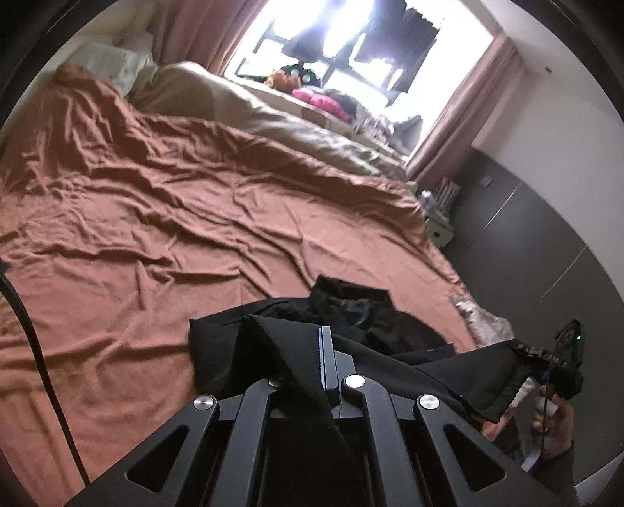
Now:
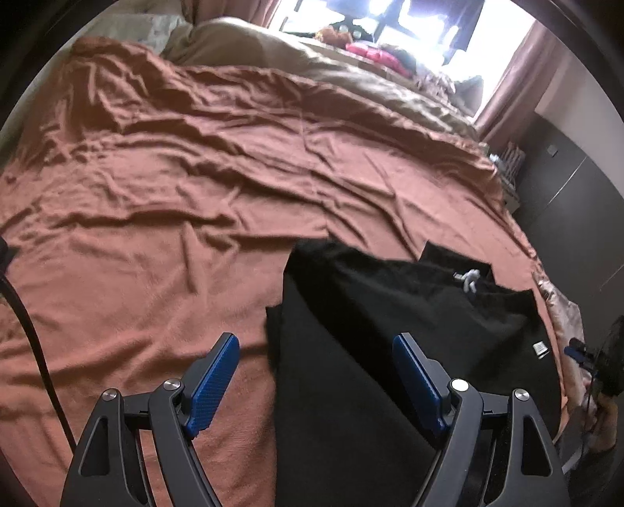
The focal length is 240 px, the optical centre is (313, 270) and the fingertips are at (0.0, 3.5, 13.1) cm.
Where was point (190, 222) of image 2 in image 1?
[142, 261]
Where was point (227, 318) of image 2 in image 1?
[165, 327]
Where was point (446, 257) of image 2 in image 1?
[341, 289]
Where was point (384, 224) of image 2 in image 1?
[287, 263]
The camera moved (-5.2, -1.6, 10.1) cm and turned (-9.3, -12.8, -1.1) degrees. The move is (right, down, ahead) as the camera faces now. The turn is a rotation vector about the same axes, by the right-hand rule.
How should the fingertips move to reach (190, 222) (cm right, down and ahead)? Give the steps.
Same point in image 1: (142, 261)
Lens distortion: too large to triangulate
Estimated depth ≈ 23.4 cm
Right of the camera ≈ -13.5 cm
Down from the camera ≈ -5.3 cm
Offset = (right, down, depth) - fingertips = (-13.5, -5.3, 23.4) - (0.0, 3.5, 13.1) = (-13.5, -8.8, 10.3) cm
Would the fingertips close on that exact spot? no
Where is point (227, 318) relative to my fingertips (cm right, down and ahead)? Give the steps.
Same point in image 1: (165, 327)
Lens distortion: too large to triangulate
Estimated depth ≈ 18.7 cm
Right of the camera ≈ -7.1 cm
Down from the camera ≈ 4.0 cm
Offset = (right, down, depth) - fingertips = (-7.1, 4.0, 18.7) - (0.0, 3.5, 13.1) = (-7.1, 0.5, 5.6) cm
Would the fingertips close on that exact spot? no
